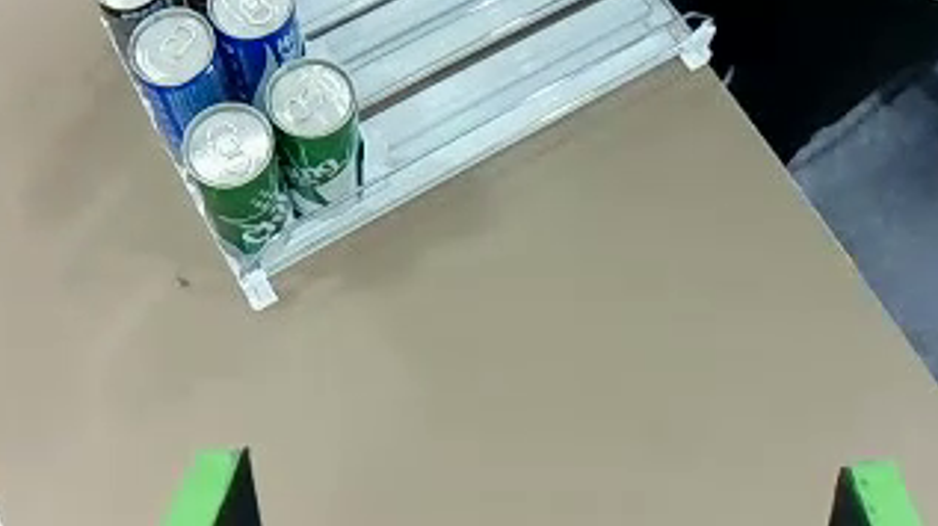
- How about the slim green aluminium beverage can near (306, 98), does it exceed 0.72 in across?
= Yes
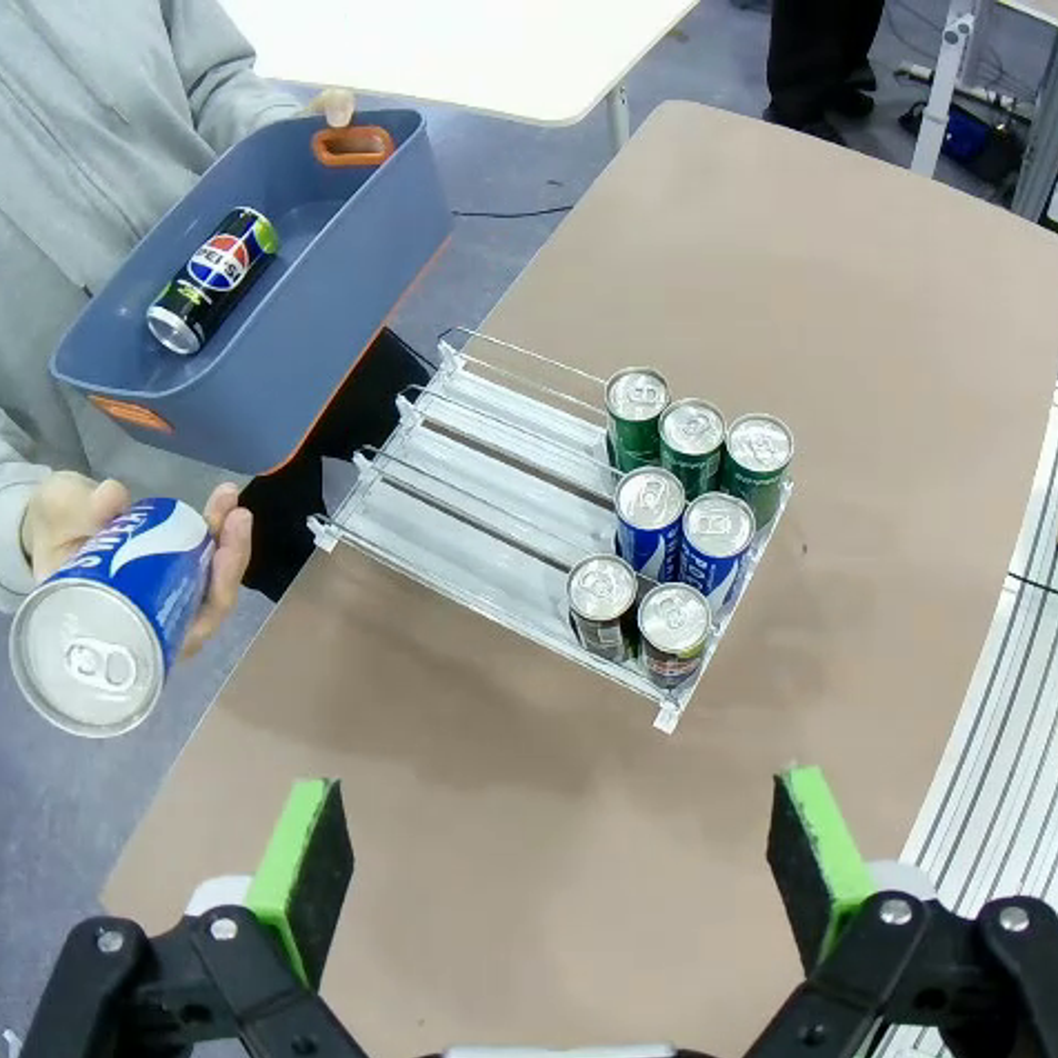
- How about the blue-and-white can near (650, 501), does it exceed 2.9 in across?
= No
